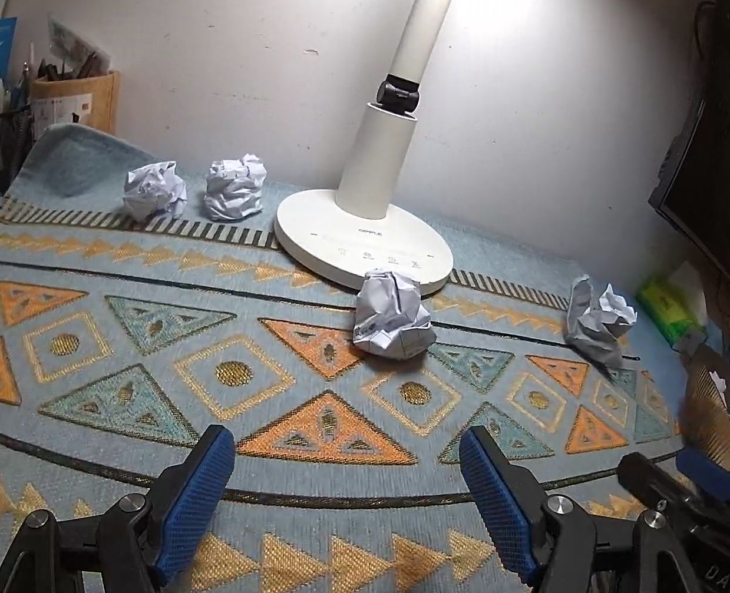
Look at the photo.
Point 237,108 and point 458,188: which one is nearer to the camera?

point 237,108

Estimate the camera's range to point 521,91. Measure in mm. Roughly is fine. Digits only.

329

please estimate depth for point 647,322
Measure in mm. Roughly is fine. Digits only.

462

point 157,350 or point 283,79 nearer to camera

point 157,350

